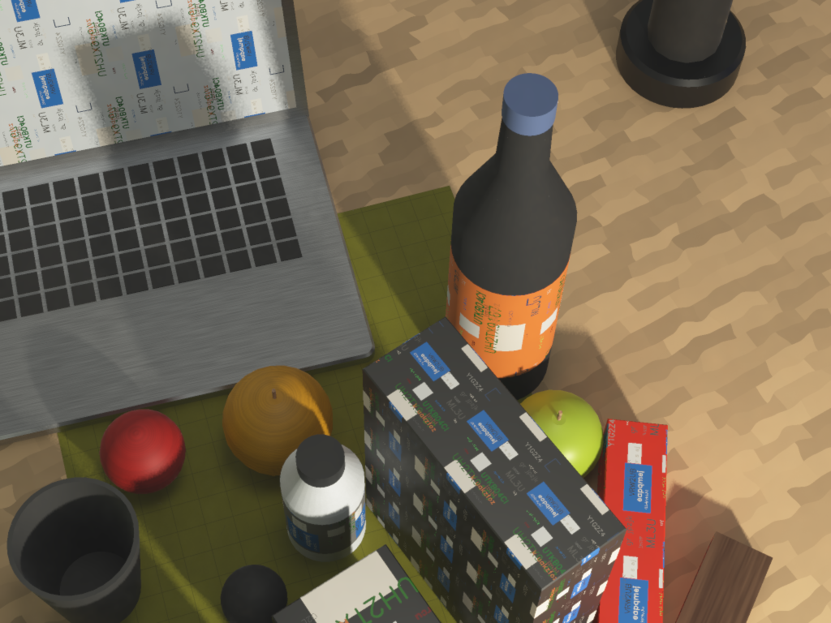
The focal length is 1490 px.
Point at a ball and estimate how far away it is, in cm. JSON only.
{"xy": [253, 595], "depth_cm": 93.3}
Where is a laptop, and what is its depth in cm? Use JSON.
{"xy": [160, 210], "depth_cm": 111.3}
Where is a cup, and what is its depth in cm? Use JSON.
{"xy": [79, 550], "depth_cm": 97.7}
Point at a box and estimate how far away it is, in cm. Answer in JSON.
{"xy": [480, 489], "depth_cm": 80.2}
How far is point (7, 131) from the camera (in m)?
1.10
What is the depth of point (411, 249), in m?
1.11
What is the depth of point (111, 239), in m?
1.10
